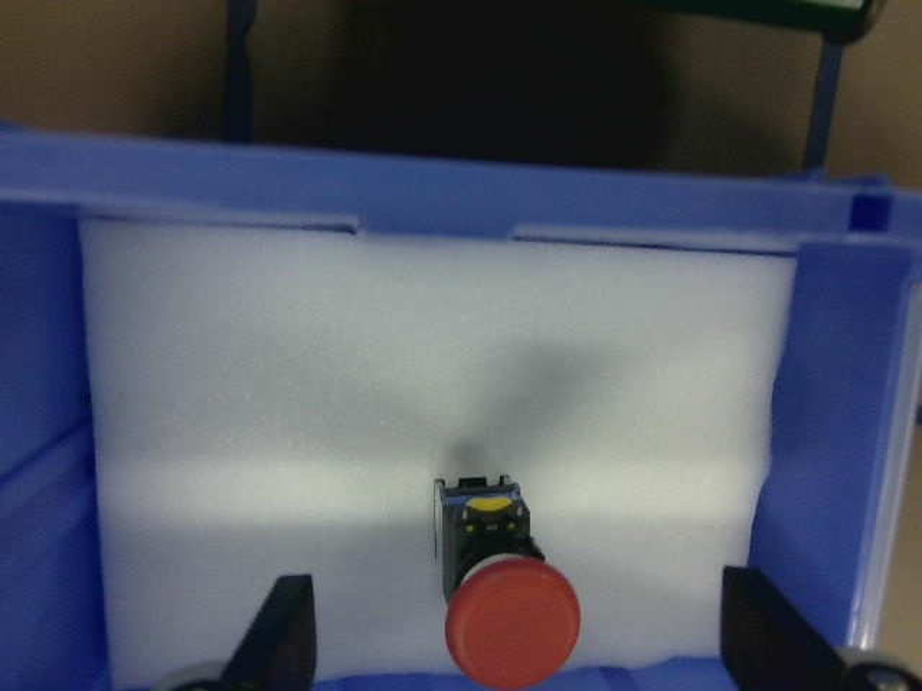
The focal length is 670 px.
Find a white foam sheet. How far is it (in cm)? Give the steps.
Position in the image: (290, 380)
Endpoints: (96, 453), (760, 485)
Size in pixels = sqrt((760 - 96)^2 + (485 - 453)^2) = 665 px
Real size ≈ 25.3 cm
Depth = focal length * real size / size in pixels = 670 * 25.3 / 665 = 25.5 cm
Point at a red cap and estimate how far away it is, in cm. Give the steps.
Position in the image: (513, 612)
Endpoints: (445, 624), (579, 624)
Size in pixels = 579 - 445 = 134 px
Real size ≈ 3.8 cm
Depth = focal length * real size / size in pixels = 670 * 3.8 / 134 = 19.0 cm
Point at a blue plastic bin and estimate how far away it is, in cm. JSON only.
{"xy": [824, 524], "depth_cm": 24.5}
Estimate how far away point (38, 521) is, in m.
0.20
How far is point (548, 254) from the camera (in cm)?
24.8
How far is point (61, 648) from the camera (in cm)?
21.7
